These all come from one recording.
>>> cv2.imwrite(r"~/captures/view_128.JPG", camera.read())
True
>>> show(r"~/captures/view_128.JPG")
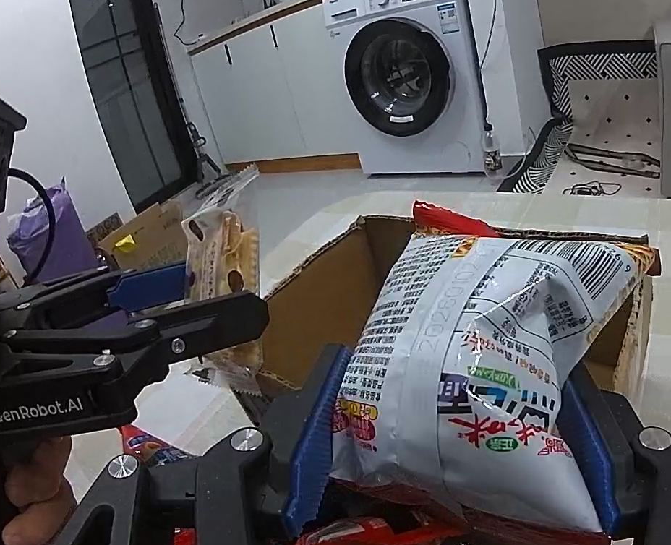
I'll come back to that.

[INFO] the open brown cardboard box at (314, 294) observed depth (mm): 328
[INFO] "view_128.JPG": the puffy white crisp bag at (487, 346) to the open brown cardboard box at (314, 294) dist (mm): 245
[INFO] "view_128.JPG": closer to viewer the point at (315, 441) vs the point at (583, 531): point at (583, 531)
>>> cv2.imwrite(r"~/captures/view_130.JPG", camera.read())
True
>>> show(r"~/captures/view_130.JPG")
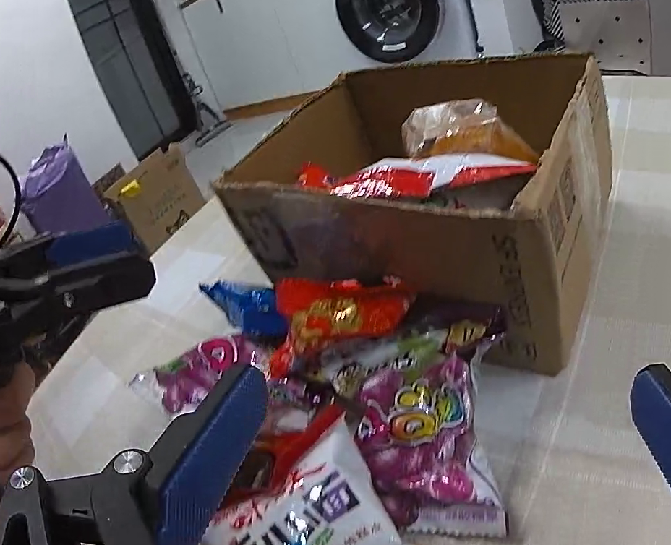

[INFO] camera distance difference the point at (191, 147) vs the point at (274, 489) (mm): 2824
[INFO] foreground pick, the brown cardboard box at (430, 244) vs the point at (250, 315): brown cardboard box at (430, 244)
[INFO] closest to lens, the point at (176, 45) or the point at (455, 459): point at (455, 459)
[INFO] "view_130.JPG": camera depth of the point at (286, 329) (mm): 273
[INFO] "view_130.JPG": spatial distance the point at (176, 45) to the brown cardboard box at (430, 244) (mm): 3236
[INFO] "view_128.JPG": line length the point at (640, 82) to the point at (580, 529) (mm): 2614
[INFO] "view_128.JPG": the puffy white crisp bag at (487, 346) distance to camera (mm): 87
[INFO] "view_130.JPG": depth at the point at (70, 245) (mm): 201
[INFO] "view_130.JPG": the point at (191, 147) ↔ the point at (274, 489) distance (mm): 3156
